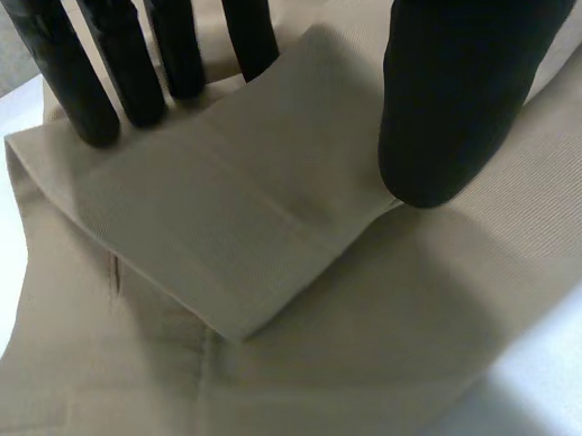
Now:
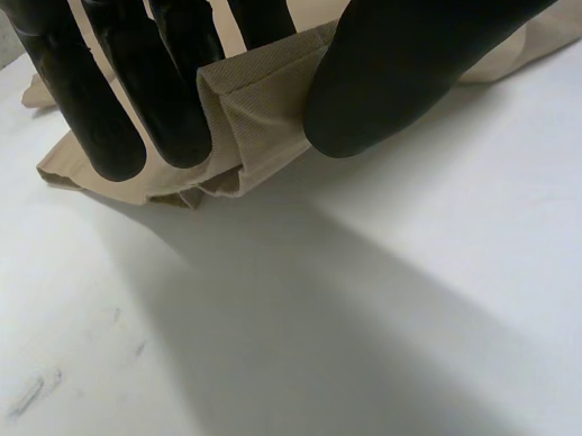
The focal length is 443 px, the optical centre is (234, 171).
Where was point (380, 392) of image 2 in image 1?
out of view
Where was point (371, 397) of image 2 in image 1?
out of view
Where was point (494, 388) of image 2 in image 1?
out of view
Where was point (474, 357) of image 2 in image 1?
out of view
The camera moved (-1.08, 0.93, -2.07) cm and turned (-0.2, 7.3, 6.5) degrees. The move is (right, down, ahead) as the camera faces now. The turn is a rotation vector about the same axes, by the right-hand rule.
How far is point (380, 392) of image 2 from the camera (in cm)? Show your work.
In image 1: out of view, so can't triangulate
Depth ≈ 12.5 cm
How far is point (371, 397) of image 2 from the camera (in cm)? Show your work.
In image 1: out of view, so can't triangulate
Depth ≈ 12.5 cm
